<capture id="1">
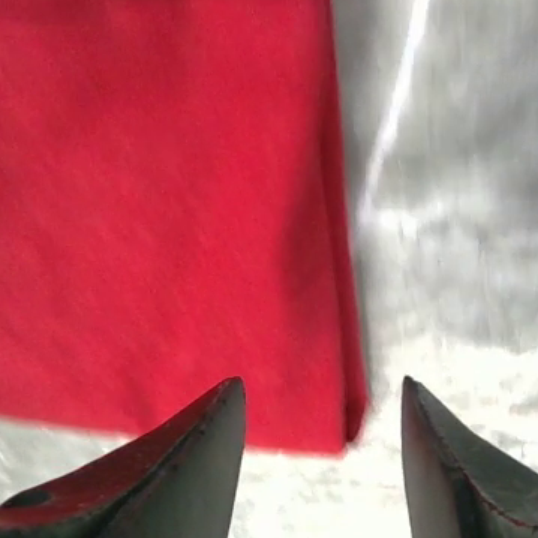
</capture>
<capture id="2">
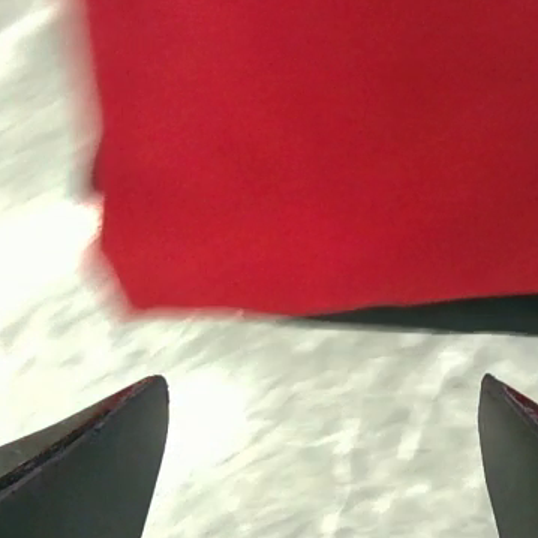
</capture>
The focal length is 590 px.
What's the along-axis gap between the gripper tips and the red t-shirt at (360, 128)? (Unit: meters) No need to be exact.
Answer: 0.16
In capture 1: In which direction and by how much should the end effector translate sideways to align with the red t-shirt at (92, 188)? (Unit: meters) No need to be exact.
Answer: left by 0.07
